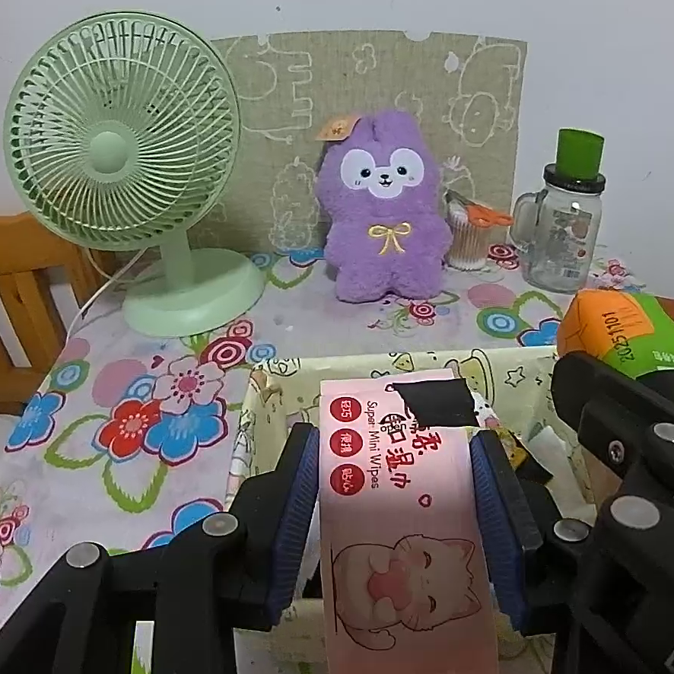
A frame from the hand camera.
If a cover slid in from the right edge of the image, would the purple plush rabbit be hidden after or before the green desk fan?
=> before
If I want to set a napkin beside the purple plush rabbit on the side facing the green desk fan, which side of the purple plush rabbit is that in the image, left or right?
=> left
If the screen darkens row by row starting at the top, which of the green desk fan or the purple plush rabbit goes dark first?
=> the green desk fan
